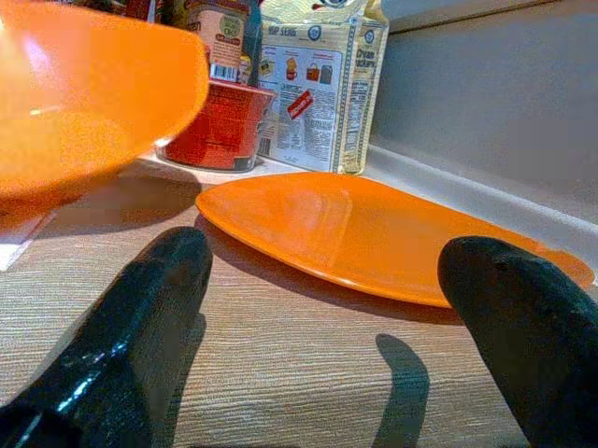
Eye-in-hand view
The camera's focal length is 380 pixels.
does pixel (7, 236) sit further than 9 cm away from the lens

Yep

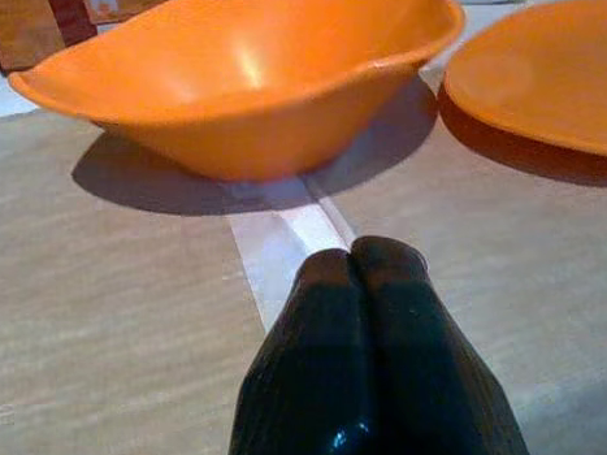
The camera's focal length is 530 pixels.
does the bowl seen at (239, 74) sit further than 22 cm away from the lens

Yep

